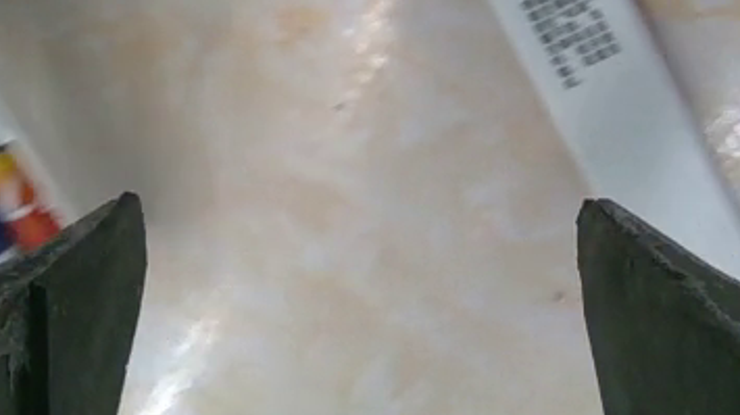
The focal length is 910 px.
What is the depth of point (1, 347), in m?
0.09
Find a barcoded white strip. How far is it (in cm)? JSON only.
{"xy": [601, 57], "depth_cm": 21.1}
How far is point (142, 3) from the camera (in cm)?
23.9
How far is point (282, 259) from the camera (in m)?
0.25
